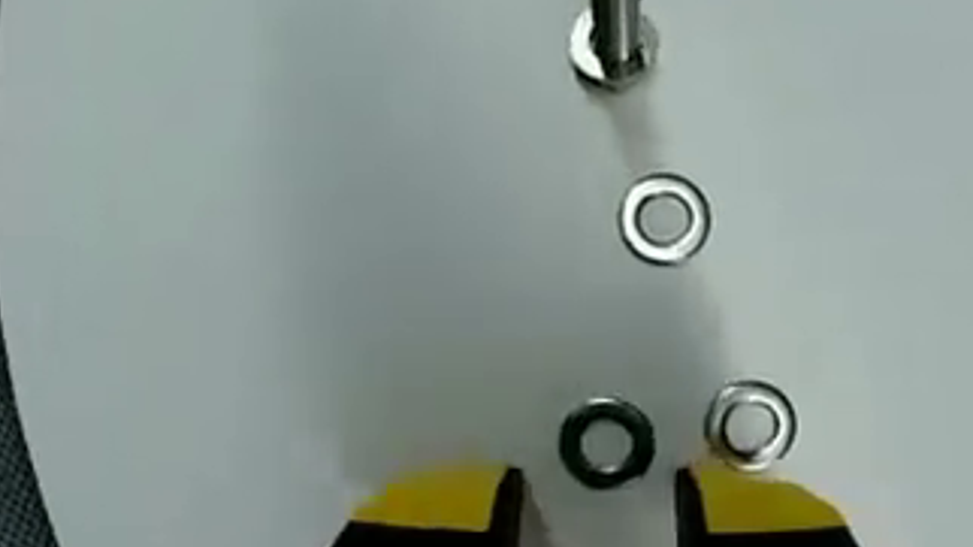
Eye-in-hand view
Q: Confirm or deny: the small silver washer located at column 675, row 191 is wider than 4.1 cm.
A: nope
